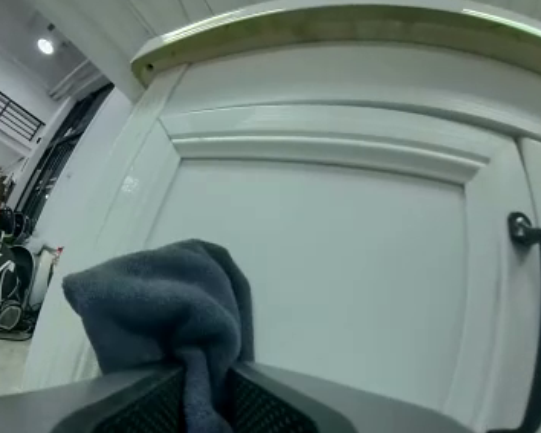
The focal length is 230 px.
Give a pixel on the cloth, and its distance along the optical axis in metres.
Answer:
(176, 340), 0.084 metres

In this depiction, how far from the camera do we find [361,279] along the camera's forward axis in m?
0.108

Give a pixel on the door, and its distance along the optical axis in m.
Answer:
[329,276], 0.111 m

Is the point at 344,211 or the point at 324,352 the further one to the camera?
the point at 344,211

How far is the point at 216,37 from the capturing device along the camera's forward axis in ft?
0.671

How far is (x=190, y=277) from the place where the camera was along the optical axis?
9.7cm

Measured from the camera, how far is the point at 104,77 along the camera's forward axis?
11.248ft

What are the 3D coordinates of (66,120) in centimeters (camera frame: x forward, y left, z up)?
(365.9, 425.0, 233.5)

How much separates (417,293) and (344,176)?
0.071 m

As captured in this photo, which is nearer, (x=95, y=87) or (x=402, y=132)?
(x=402, y=132)

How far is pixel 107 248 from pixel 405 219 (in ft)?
0.622

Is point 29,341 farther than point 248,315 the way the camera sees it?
Yes

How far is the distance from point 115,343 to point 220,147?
0.139 metres

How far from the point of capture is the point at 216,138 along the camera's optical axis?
0.534 feet

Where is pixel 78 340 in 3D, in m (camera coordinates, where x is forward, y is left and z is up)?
(0.108, 0.130, -0.085)

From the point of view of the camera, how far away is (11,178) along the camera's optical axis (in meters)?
2.993

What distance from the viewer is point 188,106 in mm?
191

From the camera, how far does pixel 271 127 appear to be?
15.6 centimetres

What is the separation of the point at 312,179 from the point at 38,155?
18.096 feet
